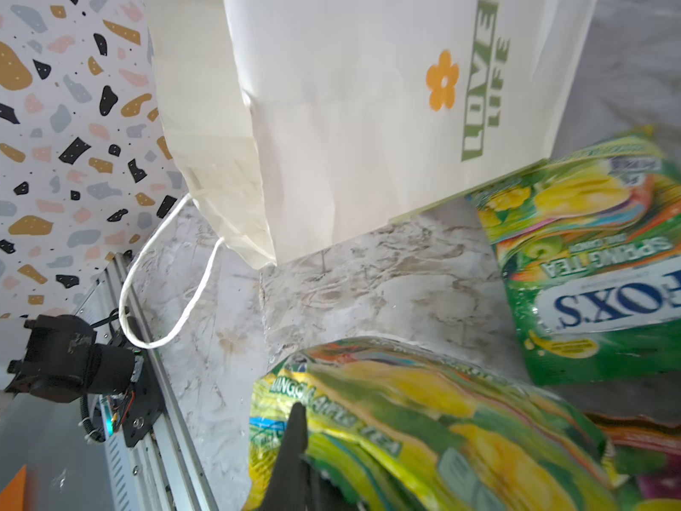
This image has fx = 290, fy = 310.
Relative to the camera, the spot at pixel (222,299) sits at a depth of 40.2 centimetres.
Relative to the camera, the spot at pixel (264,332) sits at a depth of 34.7 centimetres.
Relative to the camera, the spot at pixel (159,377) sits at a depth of 39.0 centimetres.
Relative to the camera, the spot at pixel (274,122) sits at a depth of 10.2 centimetres.
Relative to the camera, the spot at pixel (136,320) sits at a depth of 47.0 centimetres.
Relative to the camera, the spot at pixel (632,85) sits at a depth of 28.9 centimetres.
